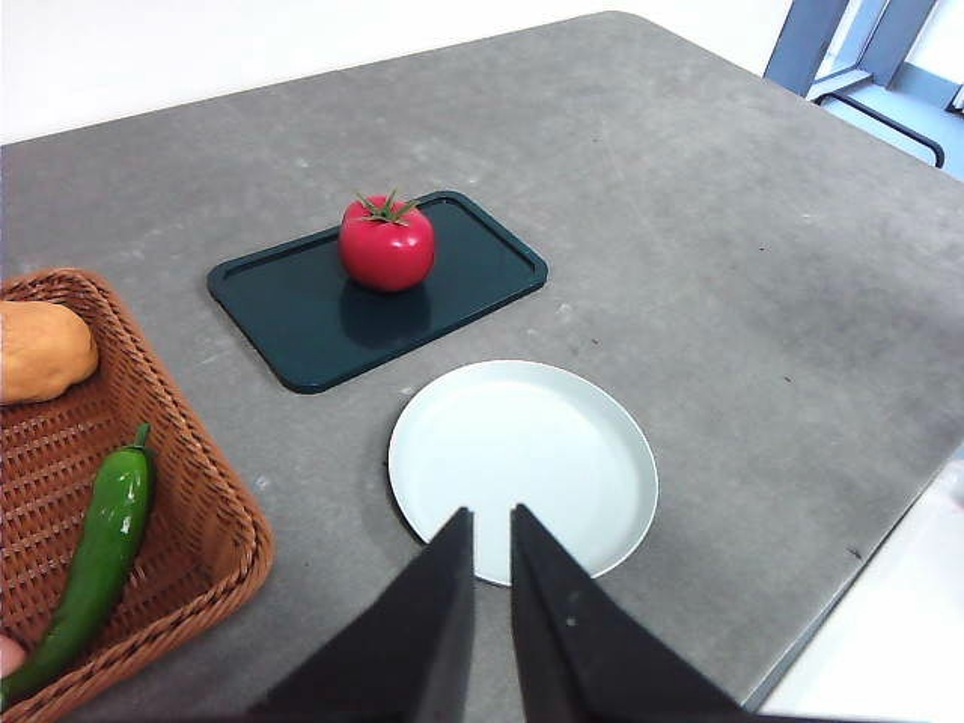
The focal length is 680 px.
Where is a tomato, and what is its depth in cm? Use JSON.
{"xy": [386, 237], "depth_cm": 55.2}
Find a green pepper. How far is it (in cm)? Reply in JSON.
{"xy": [115, 520], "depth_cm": 37.9}
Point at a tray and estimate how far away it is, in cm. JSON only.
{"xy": [323, 330], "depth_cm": 55.1}
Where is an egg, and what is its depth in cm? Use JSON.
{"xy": [11, 654], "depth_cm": 32.2}
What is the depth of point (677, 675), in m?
0.072
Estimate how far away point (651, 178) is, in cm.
78.8
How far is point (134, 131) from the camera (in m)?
0.713
